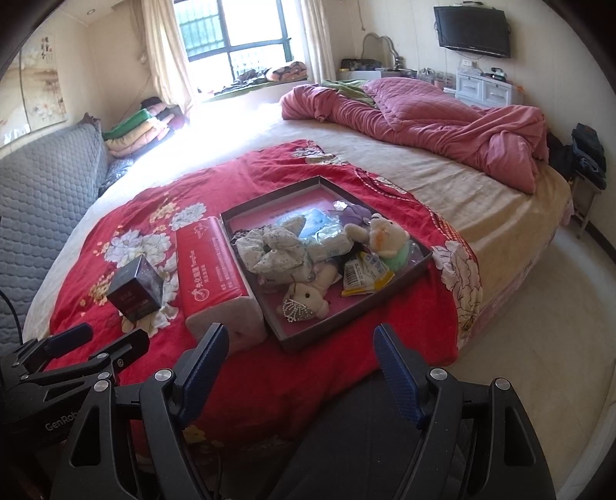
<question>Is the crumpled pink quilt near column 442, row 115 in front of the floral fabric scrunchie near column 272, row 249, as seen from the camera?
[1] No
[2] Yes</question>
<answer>1</answer>
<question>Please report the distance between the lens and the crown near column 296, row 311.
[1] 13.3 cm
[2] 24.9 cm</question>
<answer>2</answer>
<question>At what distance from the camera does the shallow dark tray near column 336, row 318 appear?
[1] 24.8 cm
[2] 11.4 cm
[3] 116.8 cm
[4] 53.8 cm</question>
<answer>1</answer>
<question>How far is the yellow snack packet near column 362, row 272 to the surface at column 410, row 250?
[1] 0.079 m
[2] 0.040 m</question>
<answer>1</answer>
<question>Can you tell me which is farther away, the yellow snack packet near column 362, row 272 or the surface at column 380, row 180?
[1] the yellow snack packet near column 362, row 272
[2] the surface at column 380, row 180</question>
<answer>2</answer>
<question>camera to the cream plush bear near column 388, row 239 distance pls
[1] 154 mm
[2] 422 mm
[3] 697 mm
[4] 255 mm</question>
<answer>4</answer>
